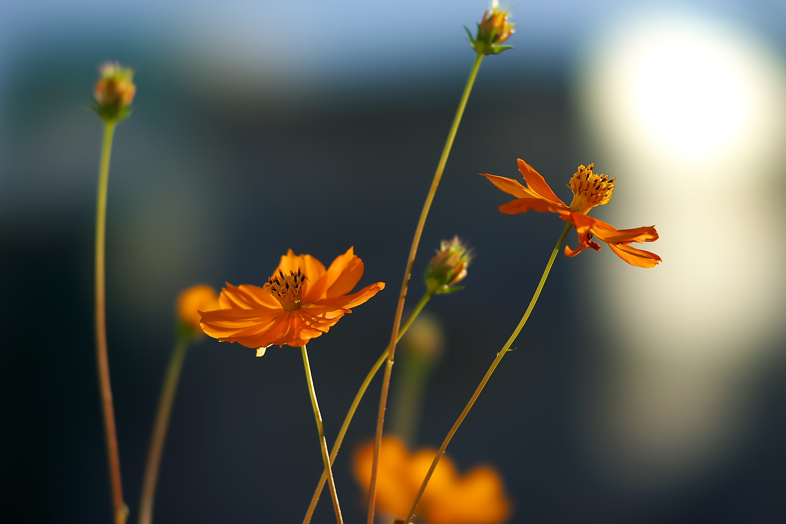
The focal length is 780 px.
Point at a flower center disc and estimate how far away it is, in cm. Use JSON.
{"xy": [589, 189], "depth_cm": 21.9}
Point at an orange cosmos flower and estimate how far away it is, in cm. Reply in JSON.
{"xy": [289, 303], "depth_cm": 21.4}
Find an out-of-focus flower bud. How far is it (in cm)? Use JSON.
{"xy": [114, 92], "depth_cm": 23.6}
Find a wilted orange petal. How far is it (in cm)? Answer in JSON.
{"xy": [626, 235], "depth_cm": 18.7}
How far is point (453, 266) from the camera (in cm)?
20.3
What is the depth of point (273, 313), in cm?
21.0
